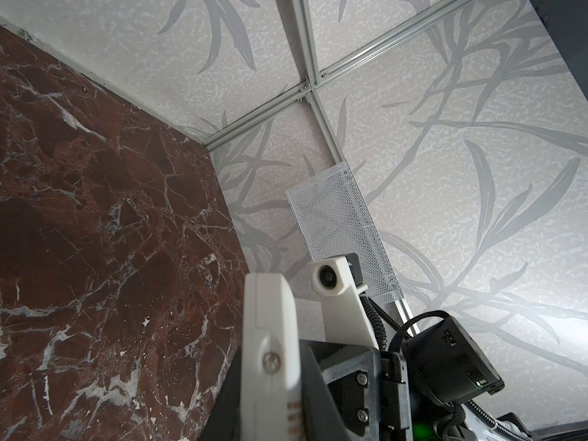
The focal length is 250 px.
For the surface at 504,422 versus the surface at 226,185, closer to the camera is the surface at 504,422.
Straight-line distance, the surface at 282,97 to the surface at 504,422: 80.0 centimeters.
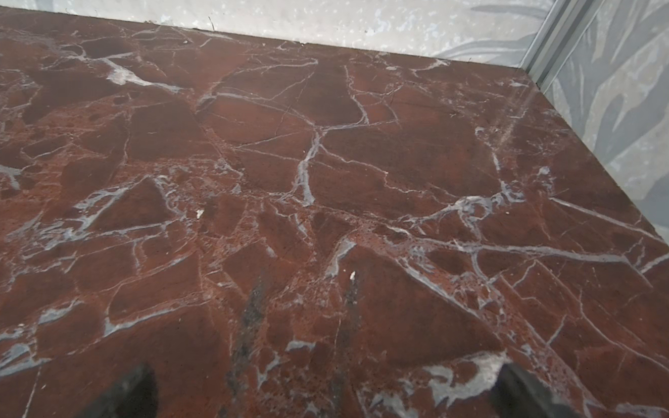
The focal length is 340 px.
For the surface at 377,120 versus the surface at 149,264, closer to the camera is the surface at 149,264.
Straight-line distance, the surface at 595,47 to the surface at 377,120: 28.8 centimeters.
